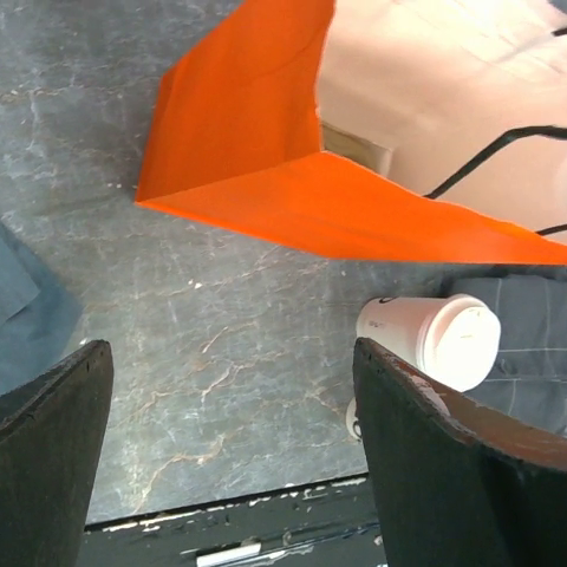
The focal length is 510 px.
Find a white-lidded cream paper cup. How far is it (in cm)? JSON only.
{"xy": [436, 331], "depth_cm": 44.4}
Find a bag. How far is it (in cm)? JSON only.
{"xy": [386, 85], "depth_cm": 36.0}
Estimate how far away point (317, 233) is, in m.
0.38
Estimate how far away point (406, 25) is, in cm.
28.1
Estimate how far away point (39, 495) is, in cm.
9.3
